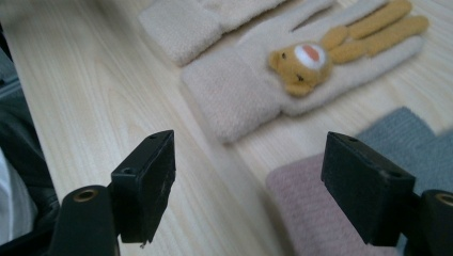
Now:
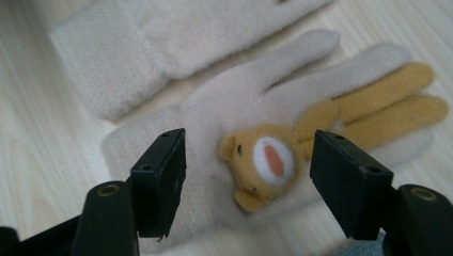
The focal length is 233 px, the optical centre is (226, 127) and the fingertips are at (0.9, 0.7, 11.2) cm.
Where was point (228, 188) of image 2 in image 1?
[278, 89]
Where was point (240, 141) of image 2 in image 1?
[283, 51]
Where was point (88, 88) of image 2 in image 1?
[168, 40]
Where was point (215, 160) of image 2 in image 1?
[265, 71]
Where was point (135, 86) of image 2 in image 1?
[201, 35]
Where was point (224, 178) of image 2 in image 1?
[275, 82]
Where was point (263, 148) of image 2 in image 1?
[301, 47]
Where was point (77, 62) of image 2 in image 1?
[158, 27]
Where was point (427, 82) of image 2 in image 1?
[408, 8]
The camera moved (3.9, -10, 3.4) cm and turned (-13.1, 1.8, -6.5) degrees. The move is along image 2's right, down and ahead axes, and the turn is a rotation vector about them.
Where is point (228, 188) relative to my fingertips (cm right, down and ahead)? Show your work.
Same point in image 1: (278, 89)
Lens distortion: small
Without the rotation = (278, 89) rotated by (13.1, -1.8, 6.5) degrees = (281, 38)
Shift in y = 38 − 188 = -150 px
Pixels from centre = 38 − 127 = -89 px
Depth = (focal length × move down − pixels from centre × move ahead) / shift = (233 × (-10) − (-89) × 3.4) / (-150) = (-2330 − (-302.6)) / (-150) = -2027.4 / (-150) = 13.5 cm
Right of the camera = (x − centre x) × depth / focal length = (228 − 226) × 13.5 / 233 = 0.1 cm
Down from the camera = (y − centre y) × depth / focal length = (188 − 127) × 13.5 / 233 = 3.5 cm
Offset = (right, down, depth) − fingertips = (0.1, 3.5, 13.5) − (0.9, 0.7, 11.2) = (-0.8, 2.8, 2.3) cm
Between the fingers? no
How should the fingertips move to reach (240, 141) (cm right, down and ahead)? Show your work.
Same point in image 1: (283, 51)
Lens distortion: small
Without the rotation = (283, 51) rotated by (13.1, -1.8, 6.5) degrees = (293, -5)
Shift in y = -5 − 141 = -146 px
Pixels from centre = -5 − 127 = -132 px
Depth = (focal length × move down − pixels from centre × move ahead) / shift = (233 × (-10) − (-132) × 3.4) / (-146) = (-2330 − (-448.8)) / (-146) = -1881.2 / (-146) = 12.9 cm
Right of the camera = (x − centre x) × depth / focal length = (240 − 226) × 12.9 / 233 = 0.8 cm
Down from the camera = (y − centre y) × depth / focal length = (141 − 127) × 12.9 / 233 = 0.8 cm
Offset = (right, down, depth) − fingertips = (0.8, 0.8, 12.9) − (0.9, 0.7, 11.2) = (-0.1, 0.1, 1.7) cm
Between the fingers? no
